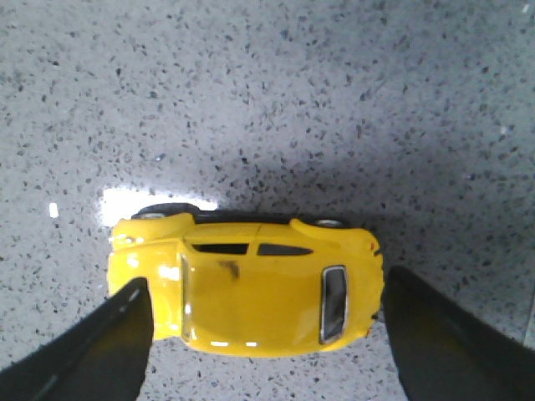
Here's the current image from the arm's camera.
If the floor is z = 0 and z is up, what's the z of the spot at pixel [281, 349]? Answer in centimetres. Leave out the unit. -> 3.7
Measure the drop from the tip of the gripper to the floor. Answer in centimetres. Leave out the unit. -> 5.3
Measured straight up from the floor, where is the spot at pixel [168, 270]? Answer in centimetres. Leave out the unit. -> 3.1
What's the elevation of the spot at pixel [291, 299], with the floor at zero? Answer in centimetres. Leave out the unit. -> 3.6
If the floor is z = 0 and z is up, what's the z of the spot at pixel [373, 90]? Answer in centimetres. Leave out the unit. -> 0.0
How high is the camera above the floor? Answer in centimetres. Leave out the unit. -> 16.4
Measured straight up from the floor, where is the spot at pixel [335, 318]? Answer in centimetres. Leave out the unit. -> 3.2
